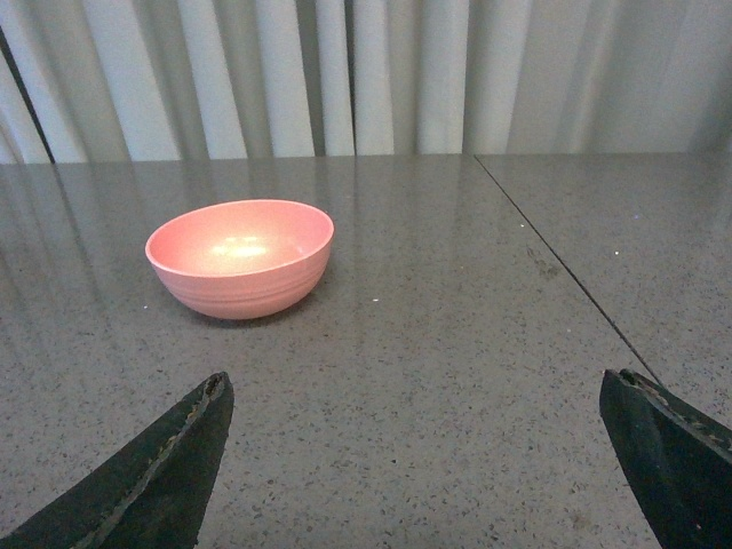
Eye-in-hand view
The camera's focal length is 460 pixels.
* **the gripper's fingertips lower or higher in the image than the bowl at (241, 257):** lower
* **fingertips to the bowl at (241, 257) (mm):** 324
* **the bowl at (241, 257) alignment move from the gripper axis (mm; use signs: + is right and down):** [-118, 114]
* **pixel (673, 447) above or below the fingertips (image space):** below
